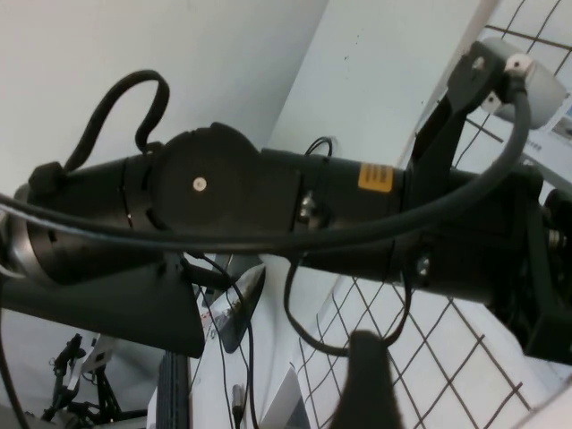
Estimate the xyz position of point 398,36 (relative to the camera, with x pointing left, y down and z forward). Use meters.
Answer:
(-0.153, -0.241, 0.746)

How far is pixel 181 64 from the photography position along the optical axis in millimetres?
1203

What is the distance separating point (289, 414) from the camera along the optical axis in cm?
71.2

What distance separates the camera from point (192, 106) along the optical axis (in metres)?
1.269

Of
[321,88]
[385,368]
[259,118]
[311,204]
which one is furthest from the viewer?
[259,118]

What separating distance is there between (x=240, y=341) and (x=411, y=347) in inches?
19.40

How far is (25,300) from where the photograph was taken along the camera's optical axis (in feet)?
2.152

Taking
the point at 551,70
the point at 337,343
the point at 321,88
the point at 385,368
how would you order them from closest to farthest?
the point at 385,368, the point at 551,70, the point at 337,343, the point at 321,88

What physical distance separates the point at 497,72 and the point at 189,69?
3.488ft

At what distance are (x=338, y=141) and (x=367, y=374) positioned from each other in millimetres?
751

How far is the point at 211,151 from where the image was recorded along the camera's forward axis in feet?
0.879

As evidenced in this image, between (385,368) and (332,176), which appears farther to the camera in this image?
(332,176)

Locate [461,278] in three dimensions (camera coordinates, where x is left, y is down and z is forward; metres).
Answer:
(-0.080, 0.030, 0.249)

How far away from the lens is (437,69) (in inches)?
23.85

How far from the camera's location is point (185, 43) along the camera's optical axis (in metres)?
1.178

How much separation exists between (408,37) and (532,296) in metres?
0.570

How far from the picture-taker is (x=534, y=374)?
13.02 inches

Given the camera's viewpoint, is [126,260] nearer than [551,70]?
Yes

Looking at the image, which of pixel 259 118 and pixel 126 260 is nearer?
pixel 126 260

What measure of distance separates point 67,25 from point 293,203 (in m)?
1.012

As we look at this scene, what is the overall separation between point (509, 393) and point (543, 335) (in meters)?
0.169

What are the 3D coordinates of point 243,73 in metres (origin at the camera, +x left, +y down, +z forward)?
(0.099, -0.322, 1.256)

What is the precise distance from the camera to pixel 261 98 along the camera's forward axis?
4.276ft
